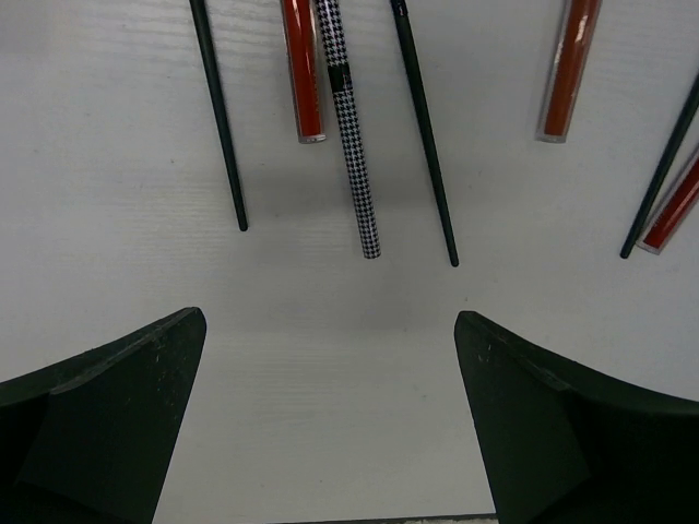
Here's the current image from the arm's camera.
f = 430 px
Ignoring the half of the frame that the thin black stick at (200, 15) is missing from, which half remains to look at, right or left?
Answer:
Left.
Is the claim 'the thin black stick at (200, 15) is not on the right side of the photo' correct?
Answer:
Yes.
